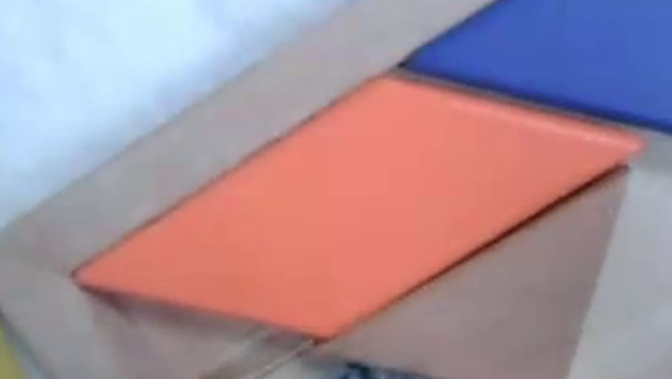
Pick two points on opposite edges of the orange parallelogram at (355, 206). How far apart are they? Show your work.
Real size: about 2.5 cm
Edges: (306, 122), (407, 293)
Apparent size = sqrt((407 - 306)^2 + (293 - 122)^2) = 199 px
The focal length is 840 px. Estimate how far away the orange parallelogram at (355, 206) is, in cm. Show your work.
Depth = focal length * real size / apparent size = 840 * 2.5 / 199 = 10.6 cm
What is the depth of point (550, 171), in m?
0.104
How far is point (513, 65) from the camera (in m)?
0.100
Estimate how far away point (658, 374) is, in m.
0.115
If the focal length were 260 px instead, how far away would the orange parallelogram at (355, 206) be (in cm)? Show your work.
Depth = focal length * real size / apparent size = 260 * 2.5 / 199 = 3.3 cm
